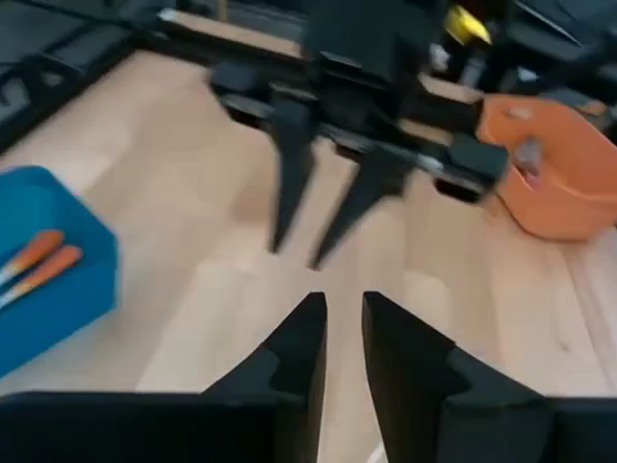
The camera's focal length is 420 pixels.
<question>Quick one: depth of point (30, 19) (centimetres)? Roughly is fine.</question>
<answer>248</answer>
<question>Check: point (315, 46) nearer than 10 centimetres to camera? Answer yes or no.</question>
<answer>No</answer>
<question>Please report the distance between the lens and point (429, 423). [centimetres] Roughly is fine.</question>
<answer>6</answer>
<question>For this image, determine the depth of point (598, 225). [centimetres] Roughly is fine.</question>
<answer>48</answer>
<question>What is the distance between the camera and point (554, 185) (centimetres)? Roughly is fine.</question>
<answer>44</answer>
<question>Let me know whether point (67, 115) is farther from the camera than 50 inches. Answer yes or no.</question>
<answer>No</answer>
